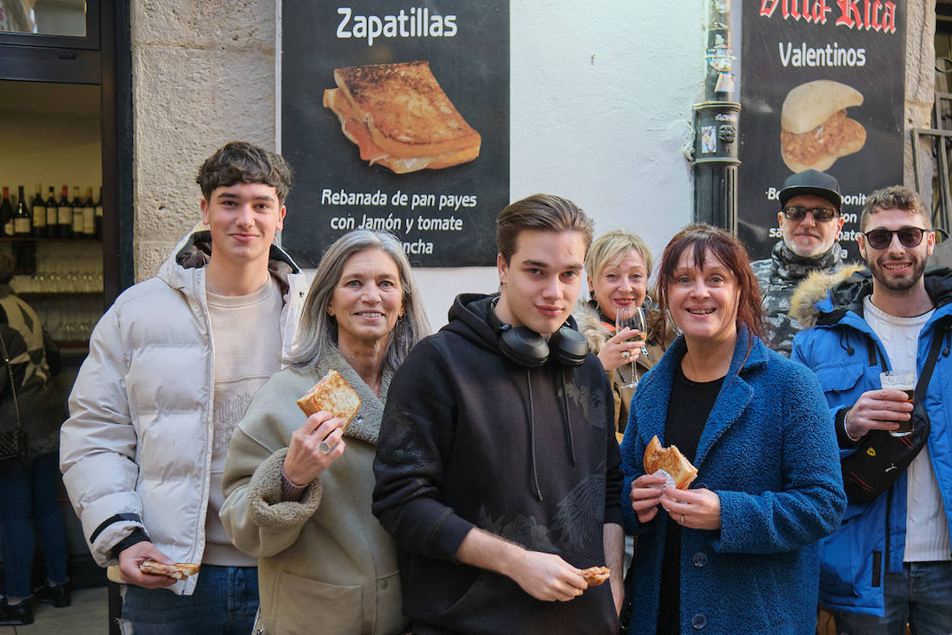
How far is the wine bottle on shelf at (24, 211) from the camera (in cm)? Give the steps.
Endpoints: (21, 185), (23, 236)
Real size ≈ 35.1 cm
Apparent size = √((23 − 21)² + (236 − 185)²) = 51 px
Focal length ≈ 880 px
Depth = focal length × real size ÷ apparent size = 880 × 35.1 ÷ 51 = 605.6 cm
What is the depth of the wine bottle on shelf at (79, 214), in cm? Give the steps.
Endpoints: (78, 187), (78, 236)
Real size ≈ 34.9 cm
Apparent size = 236 − 187 = 49 px
Depth = focal length × real size ÷ apparent size = 880 × 34.9 ÷ 49 = 626.8 cm
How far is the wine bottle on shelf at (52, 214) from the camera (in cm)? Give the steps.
Endpoints: (52, 185), (51, 237)
Real size ≈ 36.2 cm
Apparent size = √((52 − 51)² + (237 − 185)²) = 52 px
Depth = focal length × real size ÷ apparent size = 880 × 36.2 ÷ 52 = 612.6 cm
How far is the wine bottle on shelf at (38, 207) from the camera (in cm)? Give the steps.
Endpoints: (38, 183), (40, 237)
Real size ≈ 37.5 cm
Apparent size = √((40 − 38)² + (237 − 183)²) = 54 px
Depth = focal length × real size ÷ apparent size = 880 × 37.5 ÷ 54 = 611.1 cm
